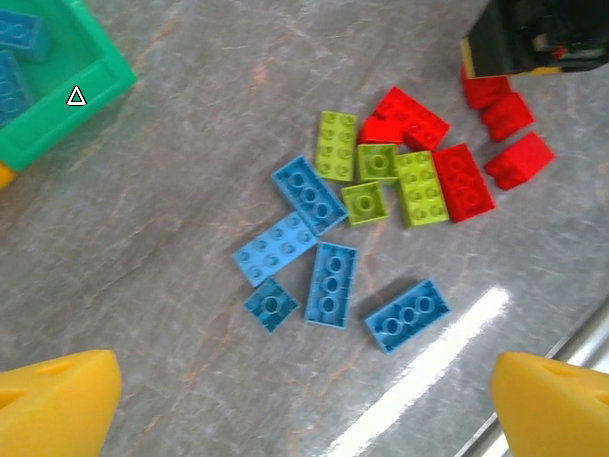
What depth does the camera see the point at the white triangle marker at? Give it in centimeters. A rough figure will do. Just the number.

29

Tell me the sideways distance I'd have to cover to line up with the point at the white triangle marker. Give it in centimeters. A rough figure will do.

18 left

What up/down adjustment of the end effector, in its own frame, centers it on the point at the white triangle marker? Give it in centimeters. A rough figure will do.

4 up

